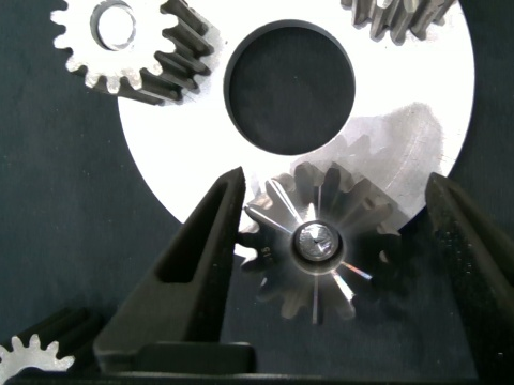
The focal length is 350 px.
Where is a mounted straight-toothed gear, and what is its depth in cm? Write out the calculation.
Position in the image: (134, 41)
Endpoints: (72, 51), (211, 51)
Size in the image = 211 - 72 = 139 px
Real size ≈ 4.6 cm
Distance = focal length · real size / size in the image = 350 · 4.6 / 139 = 11.6 cm
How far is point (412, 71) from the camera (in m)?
0.133
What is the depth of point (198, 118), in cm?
13.8
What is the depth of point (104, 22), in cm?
11.2
